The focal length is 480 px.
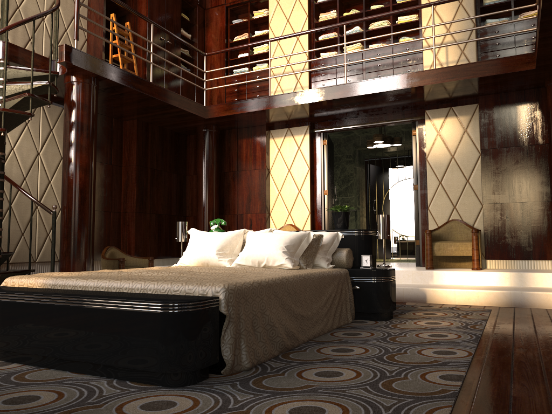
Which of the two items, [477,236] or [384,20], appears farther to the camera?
[384,20]

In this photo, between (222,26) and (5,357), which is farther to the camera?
(222,26)

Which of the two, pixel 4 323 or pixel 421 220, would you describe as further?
pixel 421 220

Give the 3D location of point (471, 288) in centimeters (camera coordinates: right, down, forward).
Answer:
(180, 75, 440)

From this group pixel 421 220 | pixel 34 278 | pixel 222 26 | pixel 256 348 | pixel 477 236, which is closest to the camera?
pixel 256 348

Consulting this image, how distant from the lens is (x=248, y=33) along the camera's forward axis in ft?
24.2

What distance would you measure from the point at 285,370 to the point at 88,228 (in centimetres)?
318

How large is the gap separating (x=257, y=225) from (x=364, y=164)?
245 centimetres

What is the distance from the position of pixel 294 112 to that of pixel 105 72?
2.31m

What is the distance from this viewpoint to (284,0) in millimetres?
6692

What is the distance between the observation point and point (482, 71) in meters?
4.76

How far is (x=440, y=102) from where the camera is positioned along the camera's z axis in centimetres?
559

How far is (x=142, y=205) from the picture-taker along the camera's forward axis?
626 cm

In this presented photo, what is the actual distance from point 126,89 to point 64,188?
127 cm

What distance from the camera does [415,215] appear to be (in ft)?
19.2

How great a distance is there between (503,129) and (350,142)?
2.87 m

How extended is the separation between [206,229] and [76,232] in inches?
85.5

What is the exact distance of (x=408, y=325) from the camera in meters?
3.17

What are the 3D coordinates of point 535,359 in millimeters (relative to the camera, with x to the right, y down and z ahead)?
(1206, 711, 2225)

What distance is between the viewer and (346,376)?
6.35 ft

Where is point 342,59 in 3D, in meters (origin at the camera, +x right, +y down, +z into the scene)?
(0.88, -1.94, 6.30)

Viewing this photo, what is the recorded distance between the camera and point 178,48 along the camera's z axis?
22.3 ft

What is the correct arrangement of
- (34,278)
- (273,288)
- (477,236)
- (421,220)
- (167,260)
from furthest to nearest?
1. (167,260)
2. (421,220)
3. (477,236)
4. (34,278)
5. (273,288)
